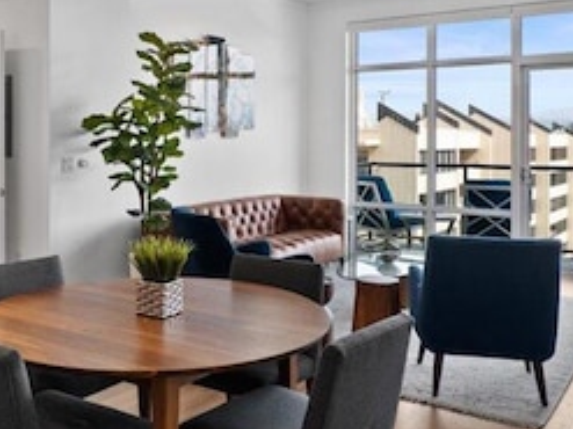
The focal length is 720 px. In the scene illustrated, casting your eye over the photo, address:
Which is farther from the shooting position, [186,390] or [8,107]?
[8,107]

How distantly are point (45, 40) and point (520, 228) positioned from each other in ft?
15.6

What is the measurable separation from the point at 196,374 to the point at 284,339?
0.35 m

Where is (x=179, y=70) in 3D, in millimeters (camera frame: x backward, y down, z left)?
(-5016, -1031, 772)

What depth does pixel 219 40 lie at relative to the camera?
21.4 ft

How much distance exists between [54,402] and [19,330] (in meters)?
0.28

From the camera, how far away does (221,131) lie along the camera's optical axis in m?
6.65

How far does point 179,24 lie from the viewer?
6089 mm

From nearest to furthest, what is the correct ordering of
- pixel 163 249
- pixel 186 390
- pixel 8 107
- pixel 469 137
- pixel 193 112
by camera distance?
1. pixel 163 249
2. pixel 186 390
3. pixel 8 107
4. pixel 193 112
5. pixel 469 137

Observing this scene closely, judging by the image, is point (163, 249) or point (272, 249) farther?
point (272, 249)

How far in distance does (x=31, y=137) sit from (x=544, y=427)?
143 inches

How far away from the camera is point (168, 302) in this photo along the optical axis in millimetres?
2415

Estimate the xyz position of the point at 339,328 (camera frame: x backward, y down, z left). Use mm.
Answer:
(-4985, 753, -338)

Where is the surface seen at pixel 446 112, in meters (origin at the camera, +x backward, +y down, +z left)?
(-7.48, -1.06, -1.60)

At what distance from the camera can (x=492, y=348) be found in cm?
369

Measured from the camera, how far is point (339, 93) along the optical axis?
7.92 m

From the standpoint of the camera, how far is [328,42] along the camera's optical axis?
7928 mm

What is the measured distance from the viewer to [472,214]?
7.47m

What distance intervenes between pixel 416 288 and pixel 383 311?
31 centimetres

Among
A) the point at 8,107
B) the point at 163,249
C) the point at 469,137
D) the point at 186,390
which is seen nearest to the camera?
the point at 163,249

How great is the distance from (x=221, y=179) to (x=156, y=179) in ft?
5.58

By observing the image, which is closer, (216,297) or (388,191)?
(216,297)

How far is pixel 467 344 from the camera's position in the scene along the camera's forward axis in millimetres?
3724
